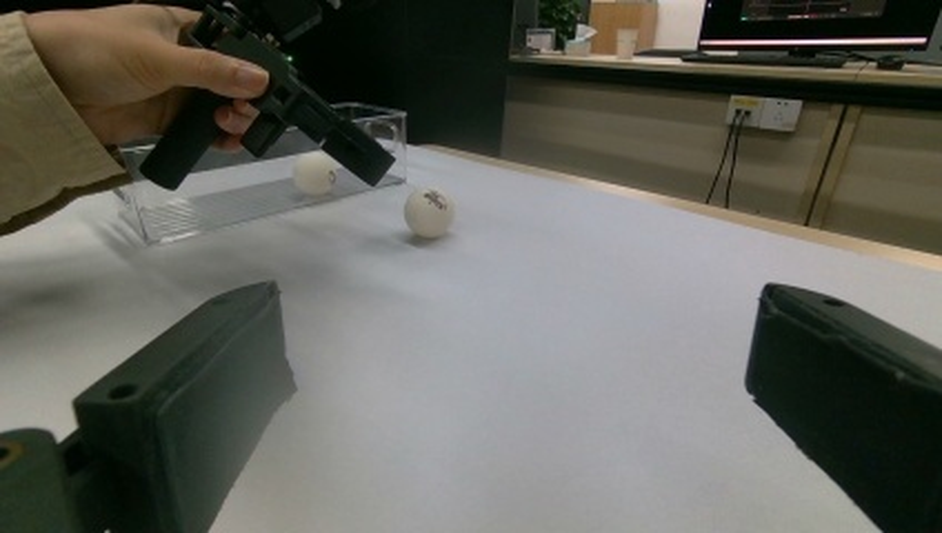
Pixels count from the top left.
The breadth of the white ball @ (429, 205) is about 37 millimetres.
